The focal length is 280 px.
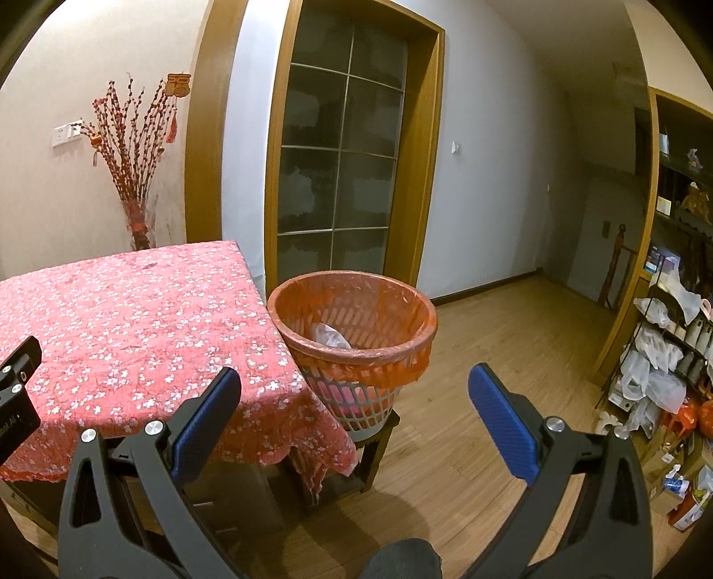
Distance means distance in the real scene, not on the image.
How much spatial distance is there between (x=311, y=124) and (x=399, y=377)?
1.456 m

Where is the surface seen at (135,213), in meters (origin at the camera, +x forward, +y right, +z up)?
(0.592, -0.646, 0.228)

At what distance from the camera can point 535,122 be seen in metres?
2.012

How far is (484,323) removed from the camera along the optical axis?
194.5 centimetres

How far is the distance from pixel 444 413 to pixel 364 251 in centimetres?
119.4

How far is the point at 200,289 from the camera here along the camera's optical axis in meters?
0.417

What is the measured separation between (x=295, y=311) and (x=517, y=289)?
2929mm

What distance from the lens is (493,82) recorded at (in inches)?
60.11

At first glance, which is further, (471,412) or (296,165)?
(296,165)

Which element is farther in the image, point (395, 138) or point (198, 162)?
point (395, 138)

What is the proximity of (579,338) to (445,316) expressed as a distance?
1359mm

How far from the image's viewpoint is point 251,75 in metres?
0.834

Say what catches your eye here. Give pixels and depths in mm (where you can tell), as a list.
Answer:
- low dark stand [374,439]
- bin [351,337]
- orange bag [401,360]: 365 mm
- red flowered cloth [133,320]: 299 mm

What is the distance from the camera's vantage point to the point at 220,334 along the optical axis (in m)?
0.314

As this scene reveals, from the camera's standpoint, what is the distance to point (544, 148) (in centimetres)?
225.8

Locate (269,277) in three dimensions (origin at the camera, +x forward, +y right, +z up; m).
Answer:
(1.284, -0.413, 0.065)

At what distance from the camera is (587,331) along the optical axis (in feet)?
6.457

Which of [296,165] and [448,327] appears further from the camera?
[448,327]
